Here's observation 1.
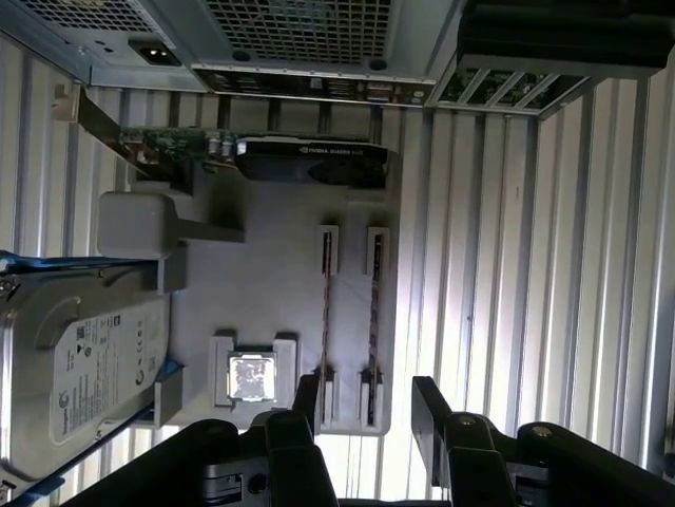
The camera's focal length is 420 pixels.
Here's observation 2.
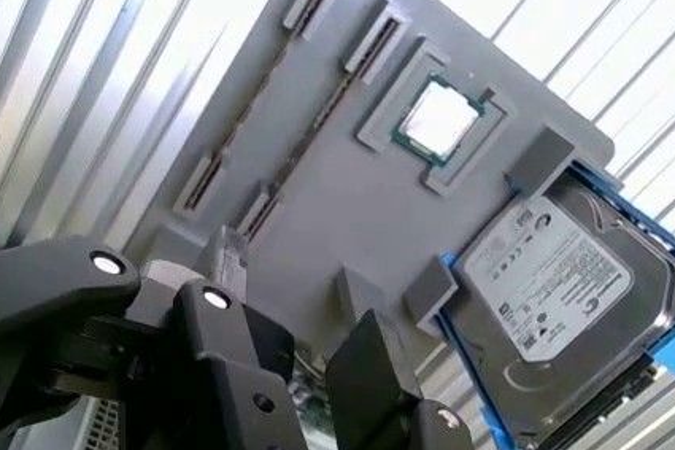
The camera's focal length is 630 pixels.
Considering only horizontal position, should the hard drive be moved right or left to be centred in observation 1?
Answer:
right
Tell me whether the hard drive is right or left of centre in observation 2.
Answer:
right
